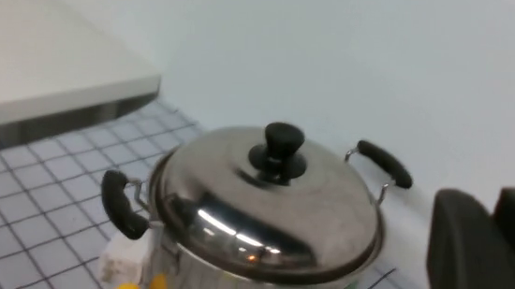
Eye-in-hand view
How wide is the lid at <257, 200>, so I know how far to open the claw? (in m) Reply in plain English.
The true width of the lid at <257, 200> is 0.190 m.
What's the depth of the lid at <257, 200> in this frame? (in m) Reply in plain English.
In camera coordinates, the lid at <257, 200> has a depth of 0.475 m.
